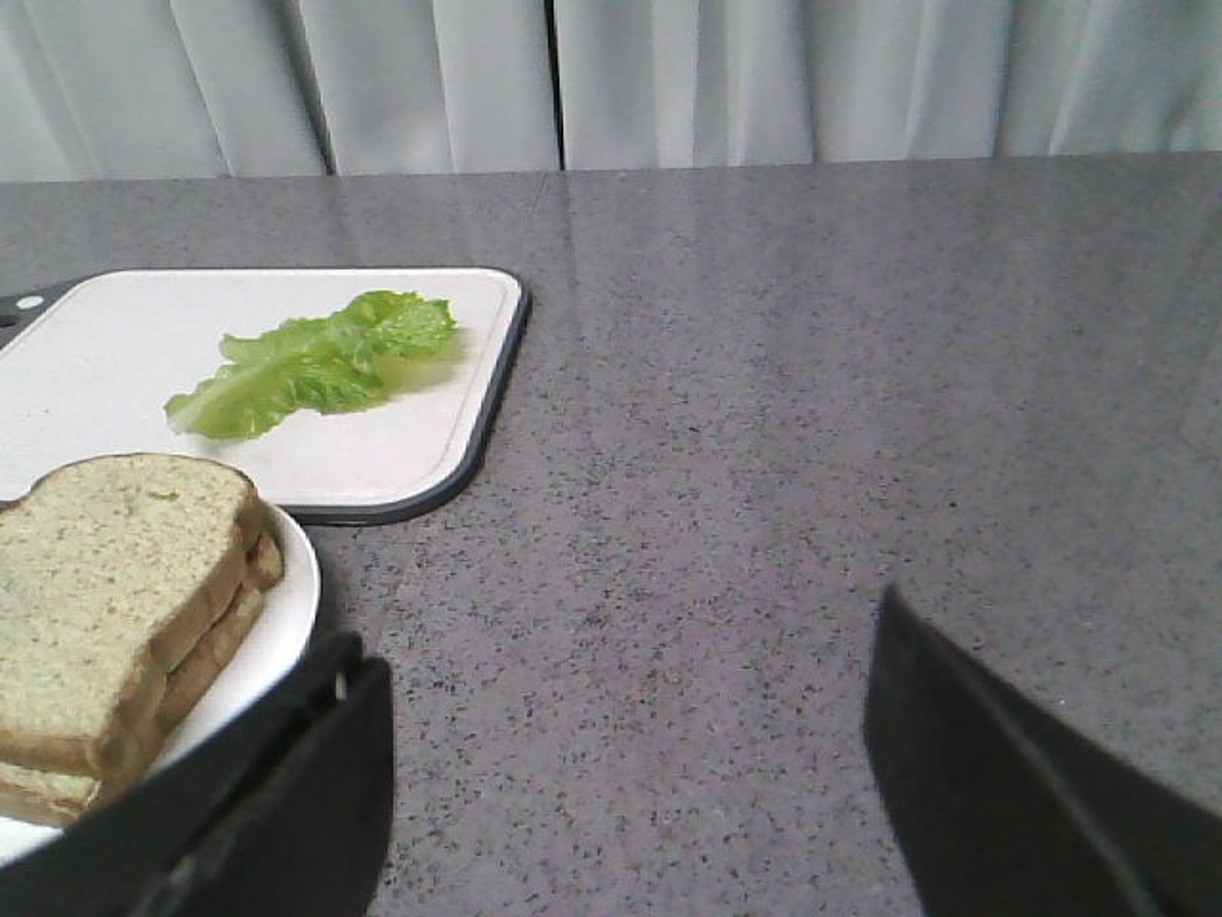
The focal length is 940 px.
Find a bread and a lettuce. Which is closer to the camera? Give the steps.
Bread: at (125, 549), depth ≈ 35.7 cm
Lettuce: at (333, 363), depth ≈ 50.1 cm
Compare the depths: 35.7 < 50.1
Closer: bread
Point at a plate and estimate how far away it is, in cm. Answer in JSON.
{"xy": [277, 639], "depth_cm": 36.0}
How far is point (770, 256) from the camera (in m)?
0.621
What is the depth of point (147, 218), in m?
0.729
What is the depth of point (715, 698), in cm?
33.9
